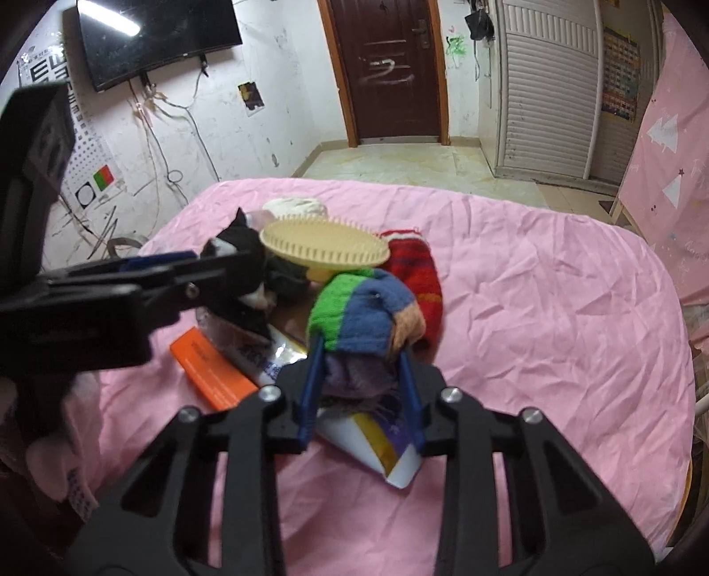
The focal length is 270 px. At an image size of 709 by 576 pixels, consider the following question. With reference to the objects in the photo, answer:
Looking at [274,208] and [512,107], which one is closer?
[274,208]

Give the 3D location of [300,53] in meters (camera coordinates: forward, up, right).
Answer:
(1.656, 1.880, -0.491)

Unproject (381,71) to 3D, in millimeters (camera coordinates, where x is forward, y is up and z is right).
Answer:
(1750, 1696, 184)

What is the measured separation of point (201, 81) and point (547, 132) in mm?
2019

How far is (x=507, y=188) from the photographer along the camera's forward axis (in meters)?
1.526

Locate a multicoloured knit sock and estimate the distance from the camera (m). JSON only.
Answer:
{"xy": [364, 315], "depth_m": 0.112}

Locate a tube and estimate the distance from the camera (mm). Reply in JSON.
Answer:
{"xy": [390, 448], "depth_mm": 100}

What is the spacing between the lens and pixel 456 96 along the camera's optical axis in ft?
5.745

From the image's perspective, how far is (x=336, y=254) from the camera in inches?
5.63

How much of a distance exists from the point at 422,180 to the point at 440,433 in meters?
1.828

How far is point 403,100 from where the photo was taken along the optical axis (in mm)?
1909

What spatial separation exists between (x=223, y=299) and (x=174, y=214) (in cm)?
113.4

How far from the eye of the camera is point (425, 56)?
1.560 meters

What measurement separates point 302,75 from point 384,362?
99.24 inches

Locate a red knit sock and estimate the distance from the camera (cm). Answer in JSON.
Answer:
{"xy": [417, 270], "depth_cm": 15.6}

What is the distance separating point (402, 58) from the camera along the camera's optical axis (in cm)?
162.2

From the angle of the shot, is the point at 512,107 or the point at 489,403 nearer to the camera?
the point at 489,403

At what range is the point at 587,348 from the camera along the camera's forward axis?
0.115 metres

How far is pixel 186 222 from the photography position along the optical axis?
0.954 feet

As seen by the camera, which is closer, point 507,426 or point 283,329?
point 507,426
